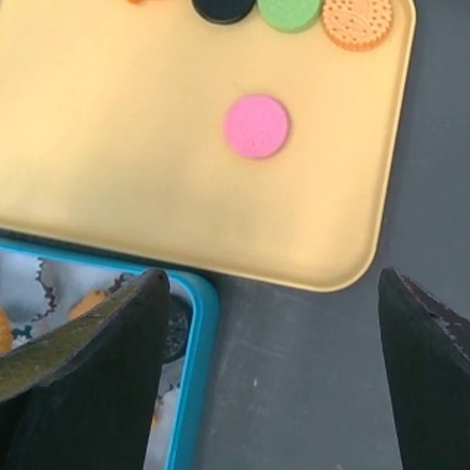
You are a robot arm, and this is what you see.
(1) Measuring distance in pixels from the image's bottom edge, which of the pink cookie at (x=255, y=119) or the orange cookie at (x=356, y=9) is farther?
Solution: The orange cookie.
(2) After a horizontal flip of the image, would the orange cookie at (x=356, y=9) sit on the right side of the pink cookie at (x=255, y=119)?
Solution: No.
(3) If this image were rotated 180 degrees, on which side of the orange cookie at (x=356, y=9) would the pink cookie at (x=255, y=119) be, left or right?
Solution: Right.
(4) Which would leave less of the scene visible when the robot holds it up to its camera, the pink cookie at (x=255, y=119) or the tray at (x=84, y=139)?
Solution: The tray.
